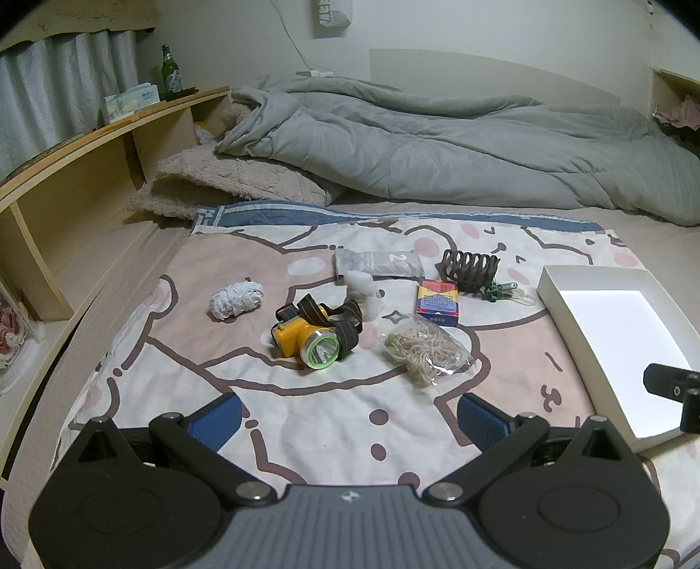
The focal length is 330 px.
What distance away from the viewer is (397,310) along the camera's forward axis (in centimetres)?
46.3

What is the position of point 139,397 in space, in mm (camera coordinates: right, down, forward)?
(-257, 95, 333)

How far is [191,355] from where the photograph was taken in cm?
39.2

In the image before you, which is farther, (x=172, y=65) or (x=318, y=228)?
(x=172, y=65)

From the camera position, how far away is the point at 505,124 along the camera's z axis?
2.639 feet

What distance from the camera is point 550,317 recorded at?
428 millimetres

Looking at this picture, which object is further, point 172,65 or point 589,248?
point 172,65

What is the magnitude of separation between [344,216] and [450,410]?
1.572 feet

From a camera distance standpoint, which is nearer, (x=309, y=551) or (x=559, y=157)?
(x=309, y=551)

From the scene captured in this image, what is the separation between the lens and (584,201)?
712 mm

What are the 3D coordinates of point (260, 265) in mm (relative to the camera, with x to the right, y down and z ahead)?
(-157, -94, 554)

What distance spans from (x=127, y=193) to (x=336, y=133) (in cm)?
72.0

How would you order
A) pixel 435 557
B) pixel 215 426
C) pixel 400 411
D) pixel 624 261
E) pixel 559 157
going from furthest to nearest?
1. pixel 559 157
2. pixel 624 261
3. pixel 400 411
4. pixel 215 426
5. pixel 435 557

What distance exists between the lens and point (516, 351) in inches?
15.27

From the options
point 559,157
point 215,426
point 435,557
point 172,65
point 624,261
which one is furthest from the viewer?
point 172,65

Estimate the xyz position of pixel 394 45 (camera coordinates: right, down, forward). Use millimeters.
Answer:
(167, -1009, 879)

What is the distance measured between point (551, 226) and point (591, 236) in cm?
10.1

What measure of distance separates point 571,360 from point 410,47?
1.179m

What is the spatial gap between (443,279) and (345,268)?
160 mm

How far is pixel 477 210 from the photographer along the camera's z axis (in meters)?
0.710

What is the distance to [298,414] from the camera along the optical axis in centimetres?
34.1

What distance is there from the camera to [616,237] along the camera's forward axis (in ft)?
1.802

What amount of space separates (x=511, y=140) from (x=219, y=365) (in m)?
0.881
